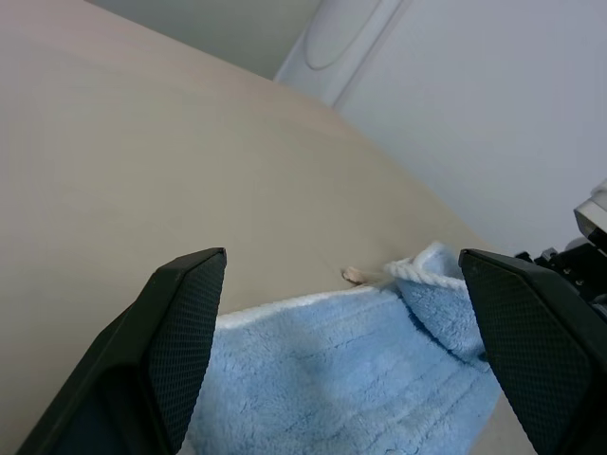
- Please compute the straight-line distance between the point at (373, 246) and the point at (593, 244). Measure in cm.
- 15.4 cm or so.
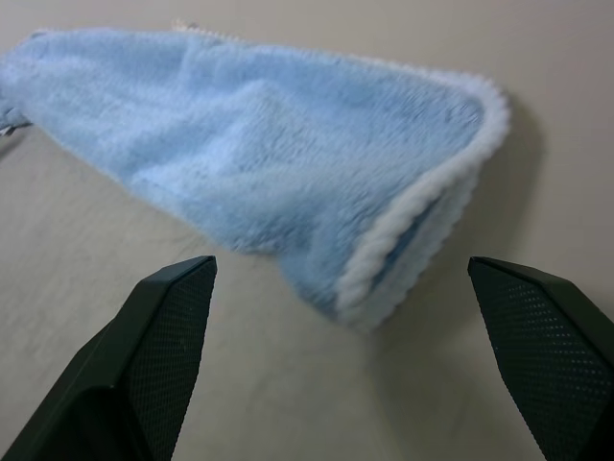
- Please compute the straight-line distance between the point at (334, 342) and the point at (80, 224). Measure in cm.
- 16.4 cm or so.
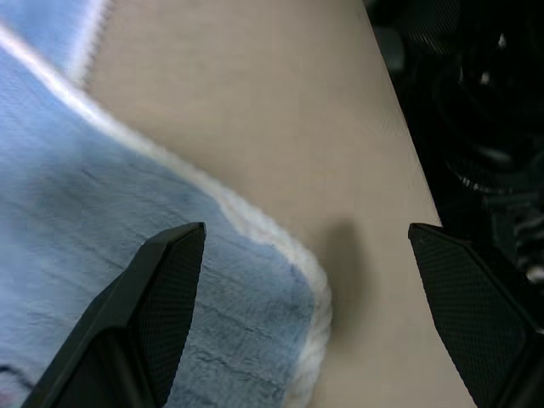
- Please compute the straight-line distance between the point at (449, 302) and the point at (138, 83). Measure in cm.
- 13.7 cm or so.
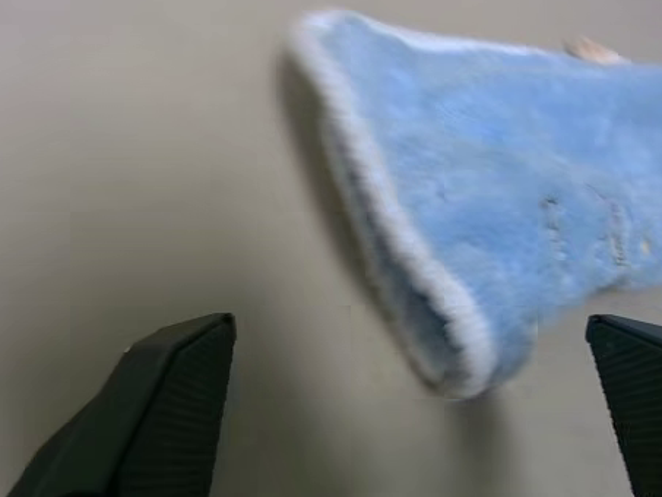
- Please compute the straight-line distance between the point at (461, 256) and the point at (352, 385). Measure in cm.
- 3.5 cm or so.
